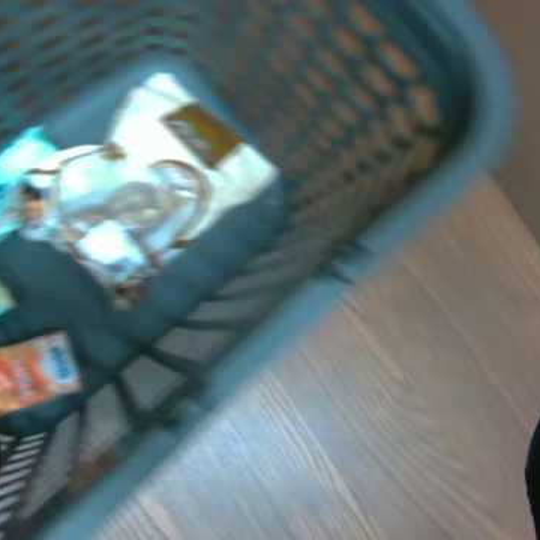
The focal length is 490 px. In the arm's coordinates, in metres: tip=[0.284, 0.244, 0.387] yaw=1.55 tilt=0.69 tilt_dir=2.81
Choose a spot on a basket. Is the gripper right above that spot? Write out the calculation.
Basket: pixel (360, 89)
Going straight down, the gripper lands at: (160, 397)
Error right in the image: about 0.140 m
Error up in the image: about 0.213 m
Image right, in the arm's axes = (cos(yaw), sin(yaw)) = (cos(1.55), sin(1.55)) = (0.021, 1.000)
Image up, in the arm's axes = (-sin(yaw), cos(yaw)) = (-1.000, 0.021)
Move = error right * image right + error up * image up = 0.140 * (0.021, 1.000) + 0.213 * (-1.000, 0.021) = (-0.210, 0.144) m
Target = tip + move = (0.284, 0.244) + (-0.210, 0.144) = (0.074, 0.388) m
Distance to move = sqrt((-0.210)^2 + 0.144^2) = 0.255 m
Lined up (within 0.02 m)? 0.255 >= 0.02, so no
